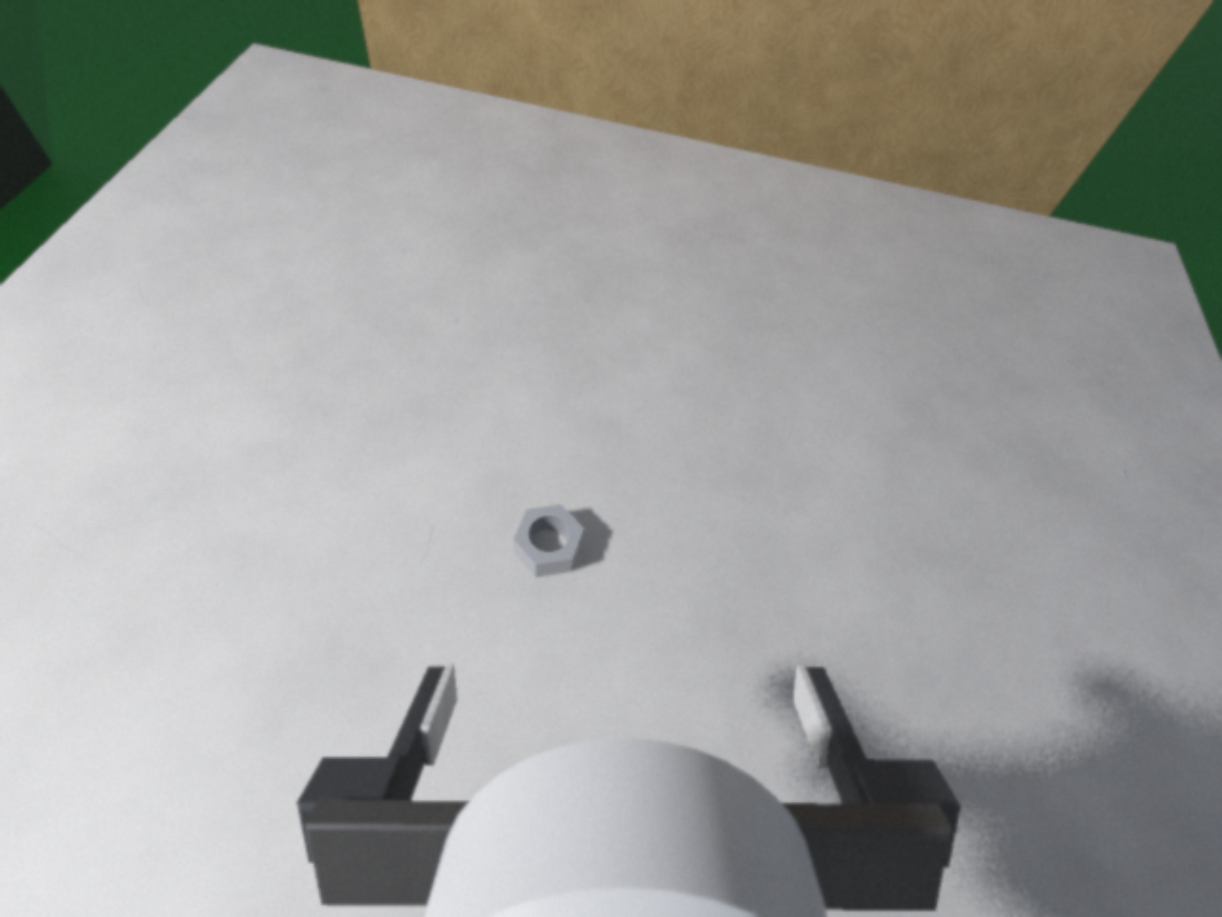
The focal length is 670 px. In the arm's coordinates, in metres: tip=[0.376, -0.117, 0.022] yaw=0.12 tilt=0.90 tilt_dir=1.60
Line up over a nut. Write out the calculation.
Nut: pixel (552, 524)
Spot straight below the gripper: (590, 757)
Error right in the picture ≈ -0.019 m
Error up in the picture ≈ 0.091 m
Picture right, in the arm's axes = (cos(yaw), sin(yaw)) = (cos(0.12), sin(0.12)) = (0.993, 0.120)
Picture up, in the arm's axes = (-sin(yaw), cos(yaw)) = (-0.120, 0.993)
Move = error right · picture right + error up · picture up = -0.019 · (0.993, 0.120) + 0.091 · (-0.120, 0.993) = (-0.030, 0.088) m
Goal = tip + move = (0.376, -0.117) + (-0.030, 0.088) = (0.346, -0.029) m
Length of the move = √((-0.030)² + 0.088²) = 0.093 m
Lined up to begin with (within 0.02 m)? 0.093 ≥ 0.02, so no
